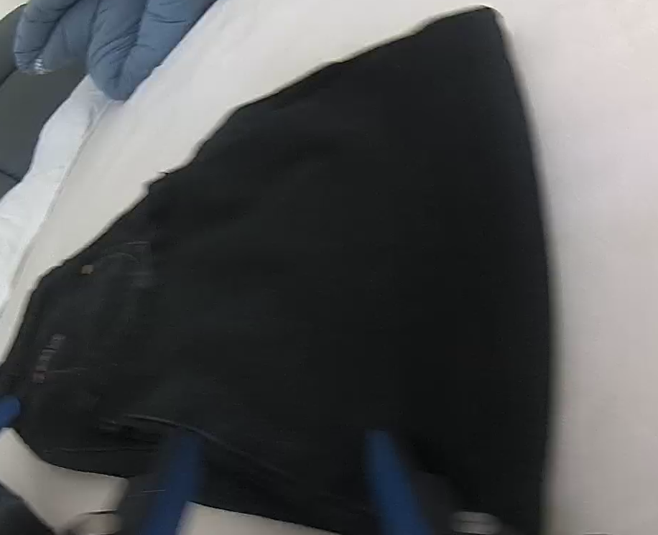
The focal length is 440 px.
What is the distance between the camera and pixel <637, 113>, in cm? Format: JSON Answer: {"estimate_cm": 15.7}
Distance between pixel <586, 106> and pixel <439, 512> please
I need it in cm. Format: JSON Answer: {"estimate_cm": 18.7}
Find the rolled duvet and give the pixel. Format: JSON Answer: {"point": [138, 13]}
